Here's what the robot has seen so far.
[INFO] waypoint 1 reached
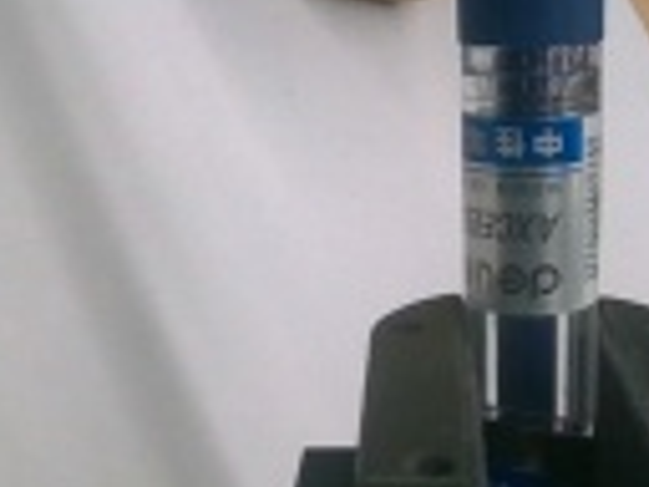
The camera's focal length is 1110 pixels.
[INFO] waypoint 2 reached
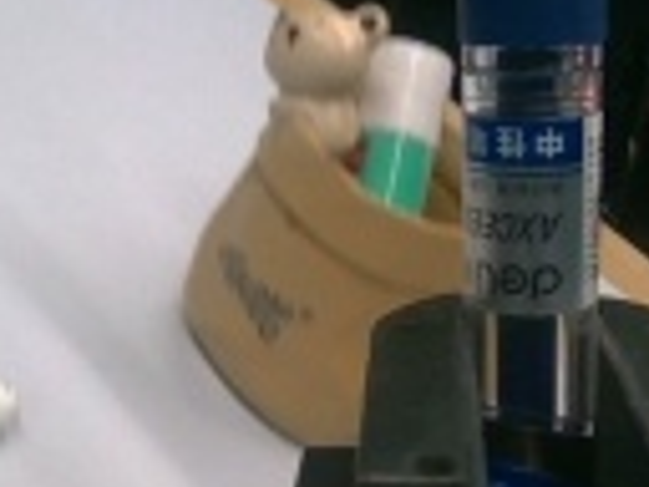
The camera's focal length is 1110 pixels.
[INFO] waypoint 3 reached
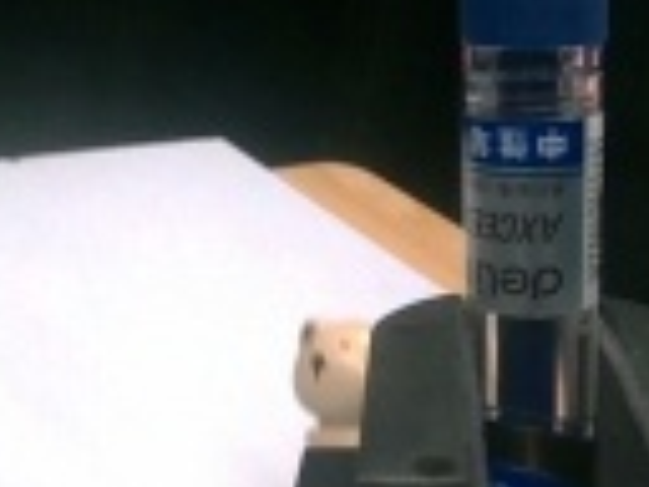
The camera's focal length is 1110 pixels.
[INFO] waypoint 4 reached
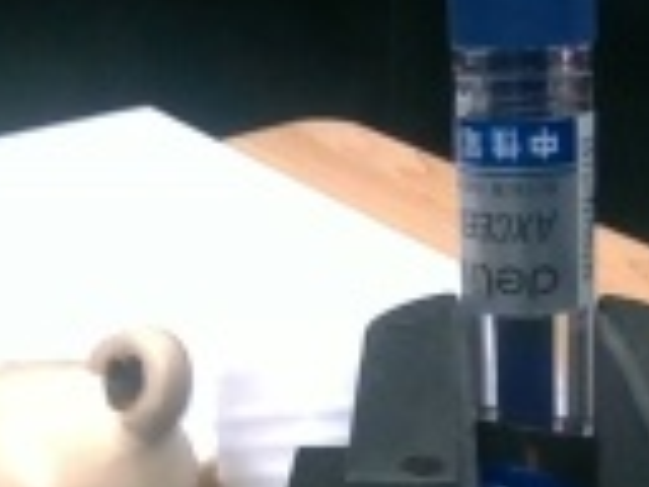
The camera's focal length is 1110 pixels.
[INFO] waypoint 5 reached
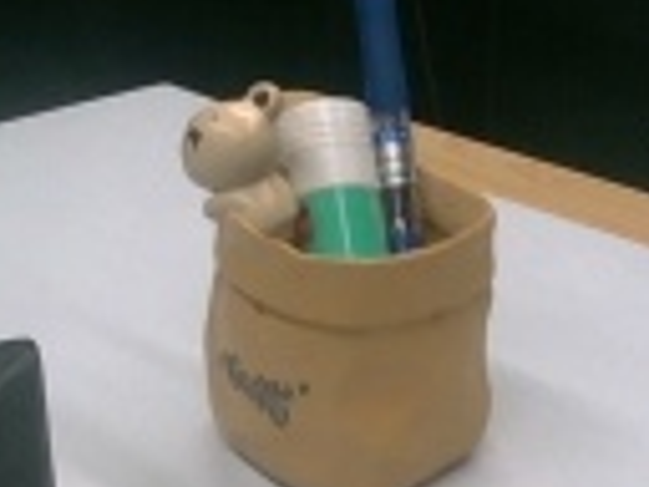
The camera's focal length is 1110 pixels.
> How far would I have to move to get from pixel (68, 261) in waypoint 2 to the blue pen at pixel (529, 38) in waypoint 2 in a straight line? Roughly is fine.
Just about 27 cm.
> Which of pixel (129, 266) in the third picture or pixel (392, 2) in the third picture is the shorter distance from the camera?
Closer: pixel (129, 266) in the third picture
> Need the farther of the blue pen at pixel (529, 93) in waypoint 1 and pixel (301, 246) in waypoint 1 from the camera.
Pixel (301, 246) in waypoint 1 sits farther back.
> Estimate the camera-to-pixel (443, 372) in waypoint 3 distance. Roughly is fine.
I'd estimate 9 cm.
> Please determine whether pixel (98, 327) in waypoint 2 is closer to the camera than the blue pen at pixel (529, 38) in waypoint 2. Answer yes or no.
no
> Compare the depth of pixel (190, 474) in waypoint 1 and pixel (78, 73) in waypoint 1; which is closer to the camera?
Should be pixel (190, 474) in waypoint 1.
